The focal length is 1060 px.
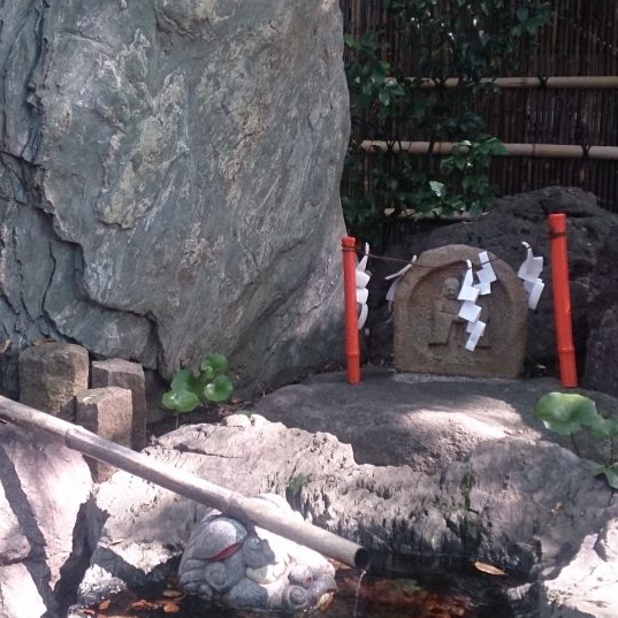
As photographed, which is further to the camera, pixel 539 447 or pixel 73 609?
pixel 539 447

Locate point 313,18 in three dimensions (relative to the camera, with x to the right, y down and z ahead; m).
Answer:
(0.02, -1.40, 5.11)

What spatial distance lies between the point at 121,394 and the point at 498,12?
3.99m

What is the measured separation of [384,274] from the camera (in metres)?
6.31

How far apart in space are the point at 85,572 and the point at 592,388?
2731 mm

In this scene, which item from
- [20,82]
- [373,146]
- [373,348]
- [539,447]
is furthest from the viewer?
[373,146]

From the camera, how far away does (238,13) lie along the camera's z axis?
463cm

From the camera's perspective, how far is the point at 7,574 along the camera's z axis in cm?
316

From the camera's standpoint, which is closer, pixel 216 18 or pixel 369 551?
pixel 369 551

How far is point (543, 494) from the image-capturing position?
3341 millimetres

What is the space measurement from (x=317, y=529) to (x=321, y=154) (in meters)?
2.91

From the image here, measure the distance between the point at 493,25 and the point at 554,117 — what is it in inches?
27.8

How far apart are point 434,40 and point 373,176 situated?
3.16 feet

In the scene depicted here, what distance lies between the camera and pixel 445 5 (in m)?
6.93

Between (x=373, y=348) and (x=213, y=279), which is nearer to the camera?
(x=213, y=279)

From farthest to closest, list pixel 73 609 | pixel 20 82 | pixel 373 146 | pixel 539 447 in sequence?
pixel 373 146
pixel 20 82
pixel 539 447
pixel 73 609

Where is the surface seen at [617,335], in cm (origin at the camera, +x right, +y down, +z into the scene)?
(143, 12, 490)

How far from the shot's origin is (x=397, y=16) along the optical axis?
266 inches

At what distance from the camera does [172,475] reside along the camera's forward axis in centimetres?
315

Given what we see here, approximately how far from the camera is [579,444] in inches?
167

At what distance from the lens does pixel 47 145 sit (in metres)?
4.17

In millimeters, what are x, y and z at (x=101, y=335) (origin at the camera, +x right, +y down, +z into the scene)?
(-861, 110, 4383)

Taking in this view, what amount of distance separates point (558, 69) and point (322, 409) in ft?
10.7
